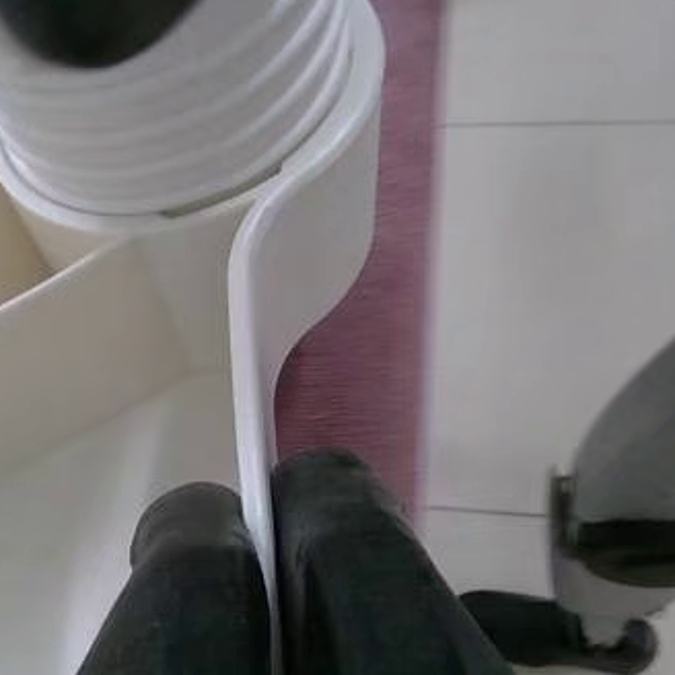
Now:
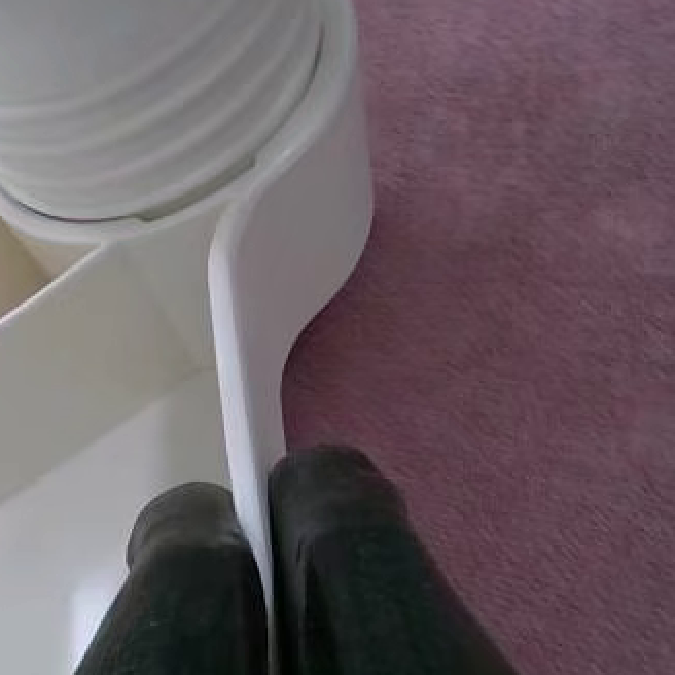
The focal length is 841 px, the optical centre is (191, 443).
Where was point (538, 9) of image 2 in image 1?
out of view
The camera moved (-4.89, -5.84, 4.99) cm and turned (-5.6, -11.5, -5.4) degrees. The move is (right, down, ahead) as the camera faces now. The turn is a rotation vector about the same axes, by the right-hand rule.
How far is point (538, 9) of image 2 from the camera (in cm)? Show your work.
Match in image 1: out of view, so can't triangulate
Depth by eye ≈ 15.8 cm
